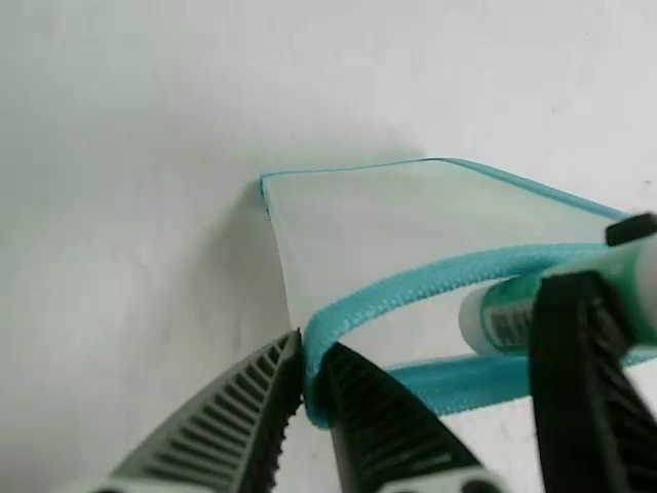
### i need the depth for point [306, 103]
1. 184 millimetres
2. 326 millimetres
2

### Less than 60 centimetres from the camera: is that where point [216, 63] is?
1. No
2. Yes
2

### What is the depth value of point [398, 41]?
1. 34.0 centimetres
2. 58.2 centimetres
1

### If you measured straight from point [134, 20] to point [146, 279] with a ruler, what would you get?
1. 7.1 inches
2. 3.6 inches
1

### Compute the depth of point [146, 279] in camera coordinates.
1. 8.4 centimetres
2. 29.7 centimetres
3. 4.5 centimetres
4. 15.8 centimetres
2

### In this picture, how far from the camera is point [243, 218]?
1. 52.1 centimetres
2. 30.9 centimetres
2

